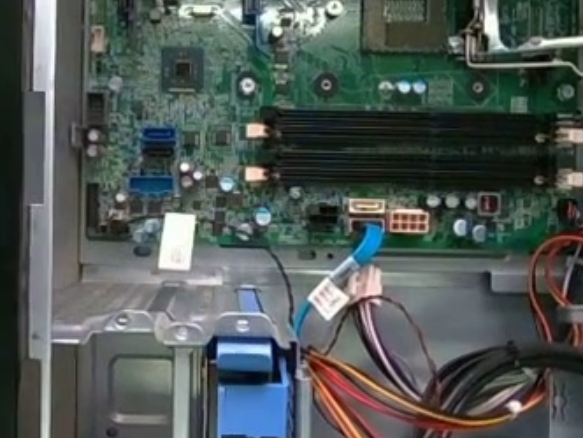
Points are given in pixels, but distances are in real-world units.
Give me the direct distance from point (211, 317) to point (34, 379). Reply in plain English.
As the crow flies, point (211, 317) to point (34, 379) is 58 mm.
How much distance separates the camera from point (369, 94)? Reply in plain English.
The estimated depth of point (369, 94) from the camera is 350 mm.
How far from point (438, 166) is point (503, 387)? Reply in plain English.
As the crow flies, point (503, 387) to point (438, 166) is 107 mm.
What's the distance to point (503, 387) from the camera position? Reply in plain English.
In camera coordinates, point (503, 387) has a depth of 332 mm.
